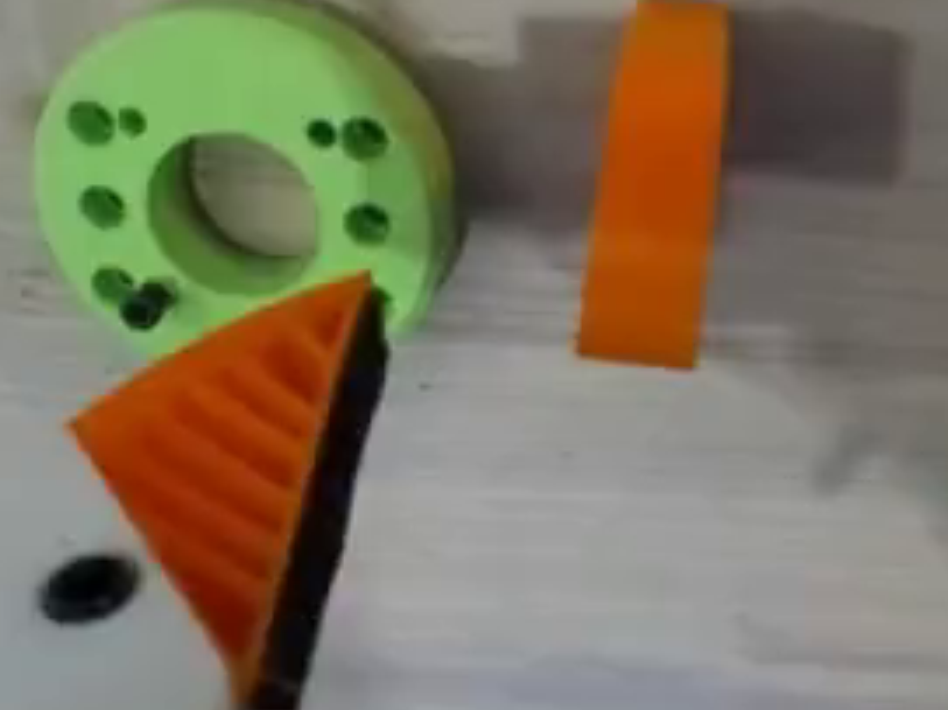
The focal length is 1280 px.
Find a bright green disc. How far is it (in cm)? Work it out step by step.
Location: (243, 64)
Edges: (35, 185), (446, 148)
Size in the image = √((446 - 35)² + (185 - 148)²) = 413 px
Real size ≈ 8.9 cm
Distance = focal length · real size / size in the image = 1280 · 8.9 / 413 = 27.6 cm
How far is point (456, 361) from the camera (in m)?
0.308
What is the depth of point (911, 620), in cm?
33.0
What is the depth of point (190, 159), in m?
0.287
